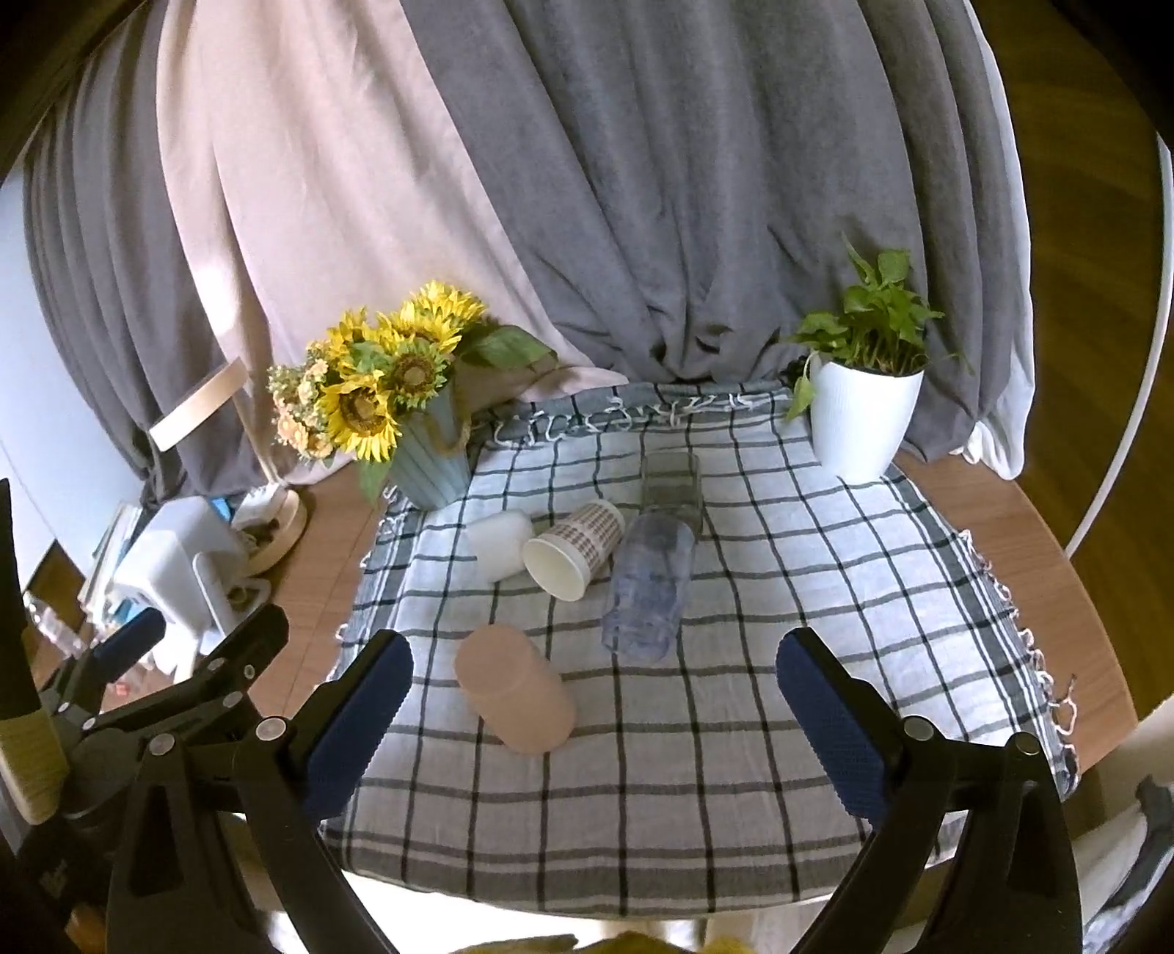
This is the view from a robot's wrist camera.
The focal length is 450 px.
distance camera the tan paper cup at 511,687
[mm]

The depth is 266 millimetres.

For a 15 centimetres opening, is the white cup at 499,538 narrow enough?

Yes.

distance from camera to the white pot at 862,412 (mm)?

414 millimetres, roughly.

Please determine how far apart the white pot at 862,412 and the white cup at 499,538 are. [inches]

About 15.9 inches, straight-line.

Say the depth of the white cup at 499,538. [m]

Its depth is about 0.439 metres.

